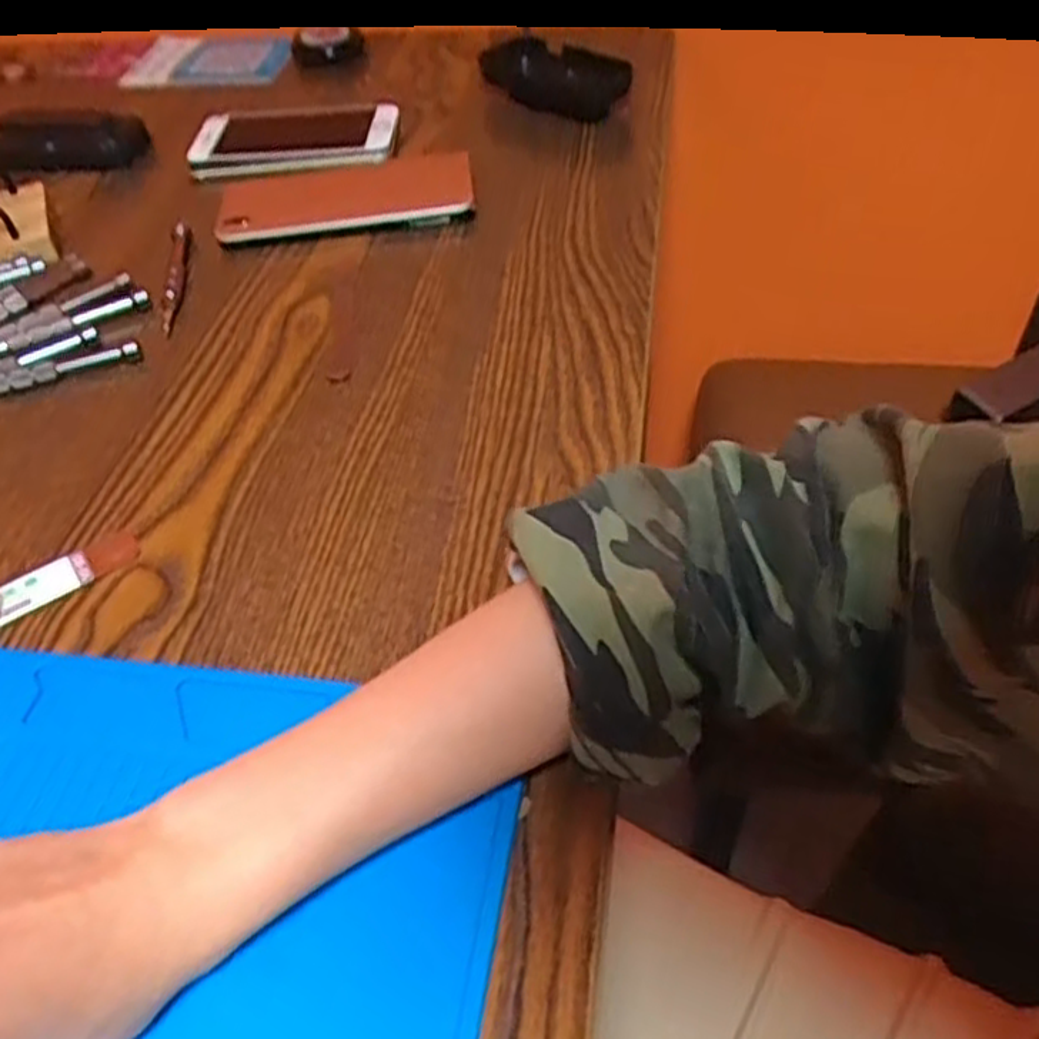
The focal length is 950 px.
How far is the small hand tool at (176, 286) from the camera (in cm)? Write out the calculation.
Opposite edges: (185, 223), (166, 337)
Actual span across the line of sight ≈ 6.5 cm
Span in the image = √((185 − 166)² + (337 − 223)²) = 116 px
Depth = focal length × actual span ÷ span in the image = 950 × 6.5 ÷ 116 = 53.2 cm
